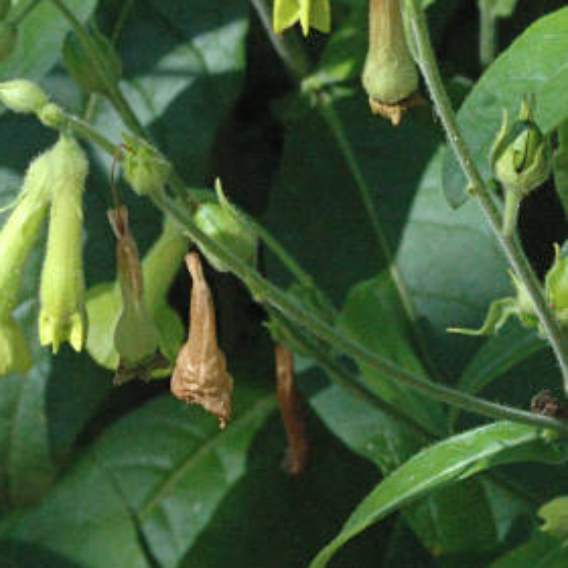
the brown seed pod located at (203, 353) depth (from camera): 351 mm
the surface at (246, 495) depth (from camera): 437 mm
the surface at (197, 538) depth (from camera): 433 mm
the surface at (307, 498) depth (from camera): 440 mm
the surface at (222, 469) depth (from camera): 450 mm
